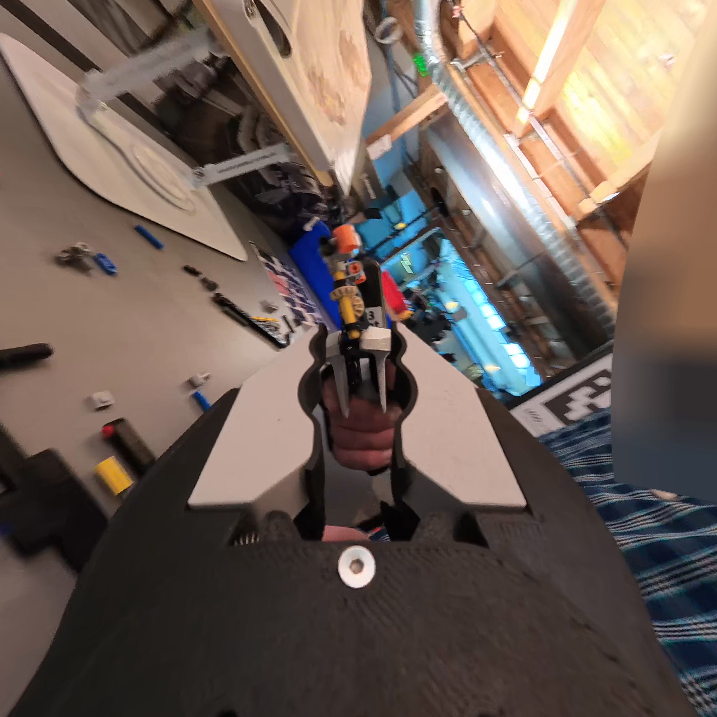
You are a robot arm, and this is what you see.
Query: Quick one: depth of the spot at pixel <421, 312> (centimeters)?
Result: about 211.5 centimeters
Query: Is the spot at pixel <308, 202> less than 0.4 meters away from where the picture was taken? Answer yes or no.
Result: no
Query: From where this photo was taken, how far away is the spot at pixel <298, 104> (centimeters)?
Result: about 29.0 centimeters
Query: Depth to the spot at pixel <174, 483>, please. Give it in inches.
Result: about 2.6 inches
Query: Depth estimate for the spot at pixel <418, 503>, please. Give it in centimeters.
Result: about 7.1 centimeters
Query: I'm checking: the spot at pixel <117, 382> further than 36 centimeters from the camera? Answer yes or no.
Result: no
